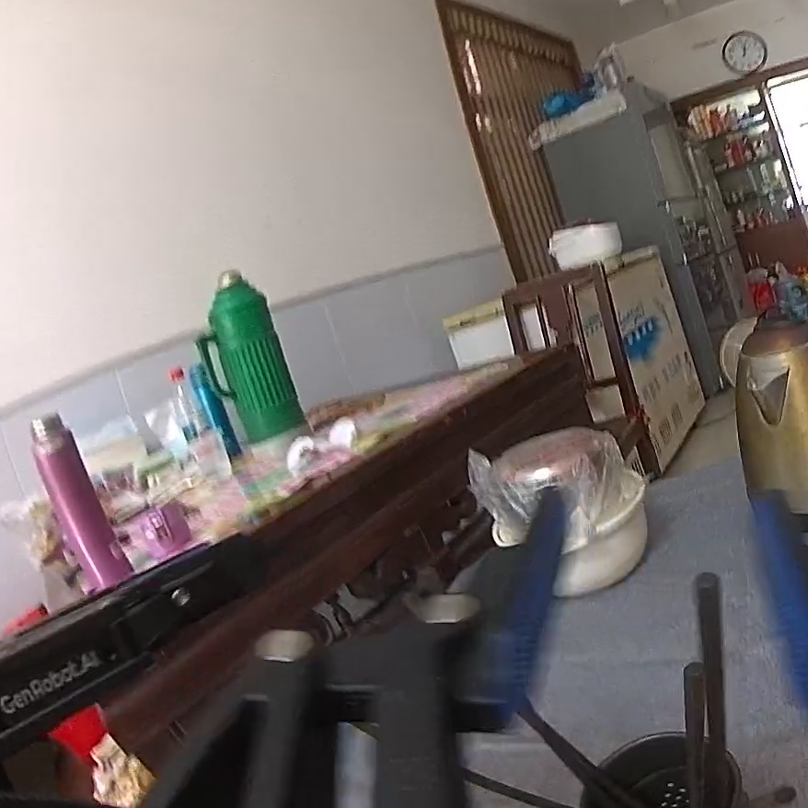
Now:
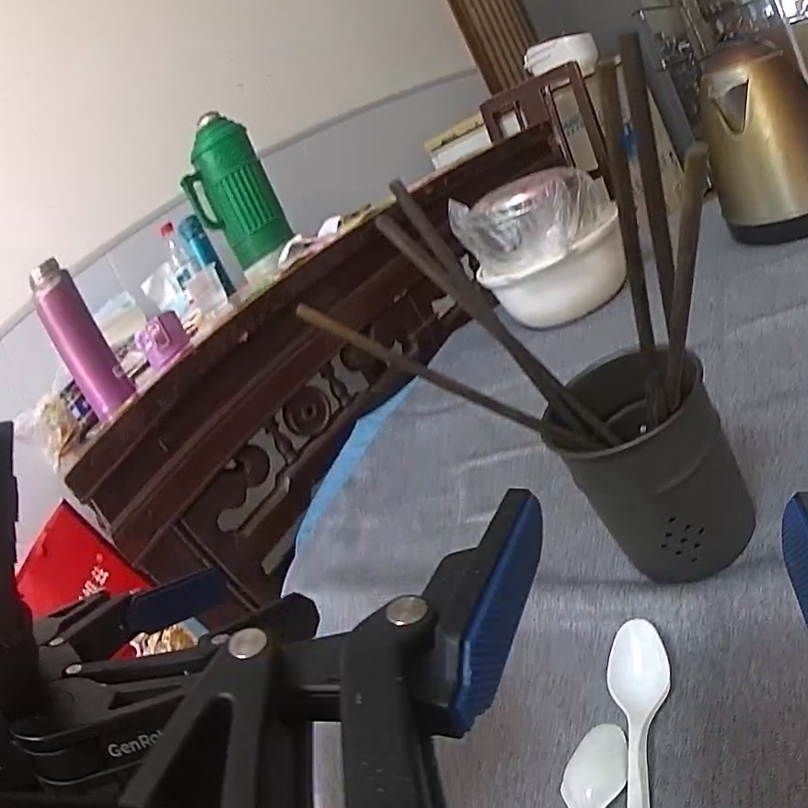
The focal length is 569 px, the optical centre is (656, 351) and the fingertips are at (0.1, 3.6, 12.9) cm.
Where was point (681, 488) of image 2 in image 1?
out of view
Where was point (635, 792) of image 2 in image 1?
out of view
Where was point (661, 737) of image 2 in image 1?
out of view
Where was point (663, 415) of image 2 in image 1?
out of view
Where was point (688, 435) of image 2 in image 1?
out of view
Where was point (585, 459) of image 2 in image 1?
out of view
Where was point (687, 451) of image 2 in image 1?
out of view
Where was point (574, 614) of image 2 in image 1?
out of view
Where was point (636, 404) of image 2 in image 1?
[665, 770]
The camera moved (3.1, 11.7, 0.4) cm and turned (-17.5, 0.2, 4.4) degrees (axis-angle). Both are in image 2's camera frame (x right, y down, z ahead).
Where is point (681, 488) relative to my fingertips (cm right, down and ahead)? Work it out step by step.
Same point in image 1: out of view, so can't triangulate
Estimated depth ≈ 24.6 cm
Right of the camera = (x - centre x) * depth / focal length = (681 - 656) * 24.6 / 569 = 1.1 cm
Down from the camera = (y - centre y) * depth / focal length = (488 - 351) * 24.6 / 569 = 5.9 cm
From the fingertips = (right, down, depth) - fingertips = (1.1, 5.9, 24.6) - (0.1, 3.6, 12.9) = (1.0, 2.3, 11.7) cm
Between the fingers? no
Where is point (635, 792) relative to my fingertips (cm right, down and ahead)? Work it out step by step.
Same point in image 1: out of view, so can't triangulate
Estimated depth ≈ 17.6 cm
Right of the camera ≈ -0.8 cm
Down from the camera ≈ 17.6 cm
From the fingertips = (right, down, depth) - fingertips = (-0.8, 17.6, 17.6) - (0.1, 3.6, 12.9) = (-0.9, 14.0, 4.7) cm
Between the fingers? no
